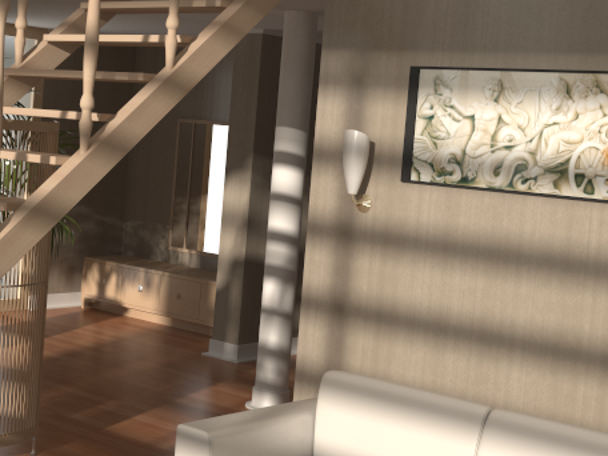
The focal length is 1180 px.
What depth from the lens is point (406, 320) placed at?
5.08 metres

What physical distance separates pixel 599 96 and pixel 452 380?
4.22 ft

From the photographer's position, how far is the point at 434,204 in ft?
16.4

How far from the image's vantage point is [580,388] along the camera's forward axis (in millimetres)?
4628

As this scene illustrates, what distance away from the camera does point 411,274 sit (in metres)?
5.06

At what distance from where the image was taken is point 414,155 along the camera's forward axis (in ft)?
16.5

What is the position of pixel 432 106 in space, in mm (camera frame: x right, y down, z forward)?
(529, -507, 4969)

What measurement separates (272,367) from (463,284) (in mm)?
2460

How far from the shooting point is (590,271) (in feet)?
15.1

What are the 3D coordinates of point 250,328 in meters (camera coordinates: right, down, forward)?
(-0.40, 0.73, 8.68)

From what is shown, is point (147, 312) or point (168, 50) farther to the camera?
point (147, 312)

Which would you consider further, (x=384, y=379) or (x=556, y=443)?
(x=384, y=379)

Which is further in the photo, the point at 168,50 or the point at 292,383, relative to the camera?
the point at 292,383

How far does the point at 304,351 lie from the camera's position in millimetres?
5401

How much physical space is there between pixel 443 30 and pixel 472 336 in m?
1.26

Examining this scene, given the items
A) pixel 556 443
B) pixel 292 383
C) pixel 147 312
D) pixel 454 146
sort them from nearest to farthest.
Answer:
pixel 556 443, pixel 454 146, pixel 292 383, pixel 147 312

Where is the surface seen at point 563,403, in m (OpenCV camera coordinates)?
(0.98, 0.67, 4.67)

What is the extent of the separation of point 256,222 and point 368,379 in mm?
3984

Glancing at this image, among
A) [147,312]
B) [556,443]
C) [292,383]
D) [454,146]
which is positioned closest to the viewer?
[556,443]

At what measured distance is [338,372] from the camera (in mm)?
4803

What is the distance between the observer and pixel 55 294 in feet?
33.5

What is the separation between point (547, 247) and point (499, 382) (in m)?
0.58

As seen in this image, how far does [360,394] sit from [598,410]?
2.89ft
